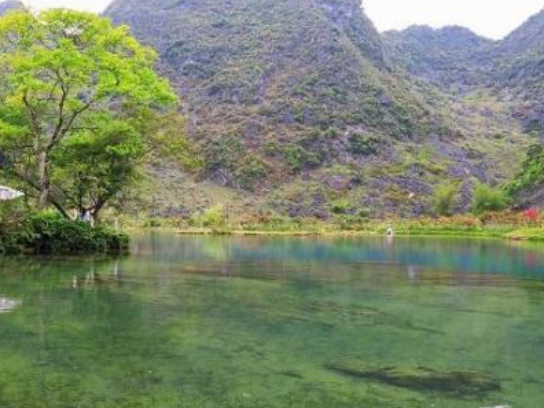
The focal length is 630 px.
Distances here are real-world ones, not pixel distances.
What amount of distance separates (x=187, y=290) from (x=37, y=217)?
41.7 feet

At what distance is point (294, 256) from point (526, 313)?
683 inches

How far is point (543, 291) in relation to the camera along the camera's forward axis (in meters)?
15.8

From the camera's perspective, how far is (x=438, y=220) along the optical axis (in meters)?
72.6

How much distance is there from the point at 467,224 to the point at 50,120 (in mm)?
50856

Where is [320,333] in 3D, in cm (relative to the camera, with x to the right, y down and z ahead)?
(73, 195, 957)

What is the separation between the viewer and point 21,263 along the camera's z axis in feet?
66.0

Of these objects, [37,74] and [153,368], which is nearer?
[153,368]

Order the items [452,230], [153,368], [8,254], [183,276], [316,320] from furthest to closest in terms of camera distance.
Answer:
1. [452,230]
2. [8,254]
3. [183,276]
4. [316,320]
5. [153,368]

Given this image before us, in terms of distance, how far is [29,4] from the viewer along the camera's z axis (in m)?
26.0

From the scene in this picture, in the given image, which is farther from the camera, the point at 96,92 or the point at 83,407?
the point at 96,92

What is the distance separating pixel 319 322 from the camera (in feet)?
34.6

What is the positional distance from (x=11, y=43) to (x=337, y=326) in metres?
20.8

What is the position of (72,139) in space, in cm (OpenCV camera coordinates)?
(-890, -287, 2790)

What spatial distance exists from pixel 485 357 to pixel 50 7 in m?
23.2

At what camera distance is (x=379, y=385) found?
6689 millimetres

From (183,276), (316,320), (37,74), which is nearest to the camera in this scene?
(316,320)

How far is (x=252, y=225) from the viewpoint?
72059mm

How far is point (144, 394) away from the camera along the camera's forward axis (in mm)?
5953

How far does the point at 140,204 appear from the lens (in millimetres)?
38644

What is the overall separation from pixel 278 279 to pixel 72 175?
1533 centimetres

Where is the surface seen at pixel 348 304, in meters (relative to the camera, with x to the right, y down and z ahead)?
(1.53, 2.02, 12.75)

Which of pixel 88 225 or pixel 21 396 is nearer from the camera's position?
pixel 21 396
